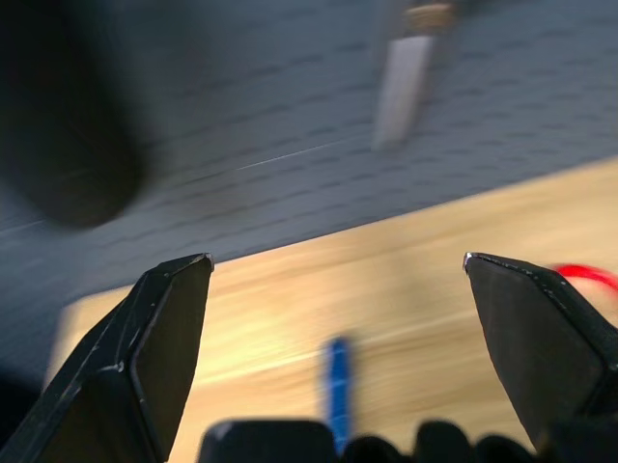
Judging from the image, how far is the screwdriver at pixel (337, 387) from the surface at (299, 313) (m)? 0.067
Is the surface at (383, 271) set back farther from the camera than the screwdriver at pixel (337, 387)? yes
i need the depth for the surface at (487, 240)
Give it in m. 0.317
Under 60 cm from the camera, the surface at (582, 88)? yes
